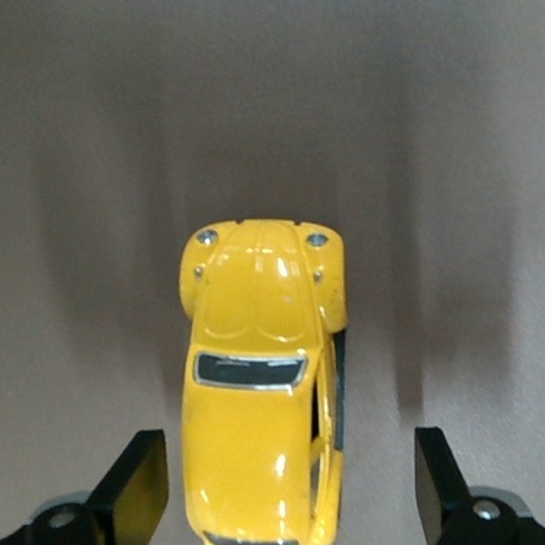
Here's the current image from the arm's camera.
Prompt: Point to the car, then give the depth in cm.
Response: (260, 371), 13 cm

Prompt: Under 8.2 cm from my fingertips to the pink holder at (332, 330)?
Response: not in view

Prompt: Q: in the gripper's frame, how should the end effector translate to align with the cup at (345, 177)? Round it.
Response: can't see any cup

